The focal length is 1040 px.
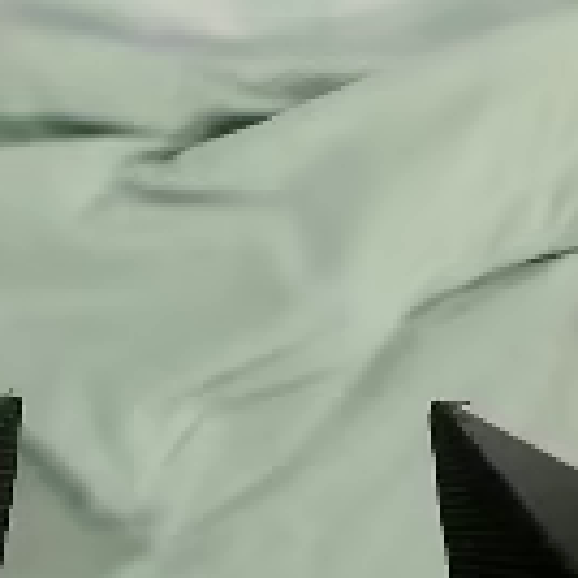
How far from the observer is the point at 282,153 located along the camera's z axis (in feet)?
1.135

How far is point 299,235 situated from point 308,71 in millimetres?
55

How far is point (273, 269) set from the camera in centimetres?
34.7

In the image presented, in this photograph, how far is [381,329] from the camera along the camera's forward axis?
0.371m

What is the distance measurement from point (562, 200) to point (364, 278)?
0.099 meters

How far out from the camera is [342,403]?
14.56 inches

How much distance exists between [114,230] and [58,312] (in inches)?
1.21

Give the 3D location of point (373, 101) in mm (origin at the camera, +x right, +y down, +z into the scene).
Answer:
(29, -66, 363)

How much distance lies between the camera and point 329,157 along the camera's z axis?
35.5cm

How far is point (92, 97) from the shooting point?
316 mm

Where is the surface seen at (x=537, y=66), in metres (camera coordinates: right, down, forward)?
(0.094, -0.085, 0.398)

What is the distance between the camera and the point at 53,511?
32.0cm

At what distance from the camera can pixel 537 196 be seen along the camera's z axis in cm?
40.4

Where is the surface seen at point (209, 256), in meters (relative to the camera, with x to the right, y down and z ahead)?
(-0.026, -0.011, 0.336)

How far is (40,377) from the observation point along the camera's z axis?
0.315 metres

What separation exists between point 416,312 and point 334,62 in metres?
0.095

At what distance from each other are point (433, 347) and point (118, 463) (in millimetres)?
127

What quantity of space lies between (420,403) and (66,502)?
5.38 inches
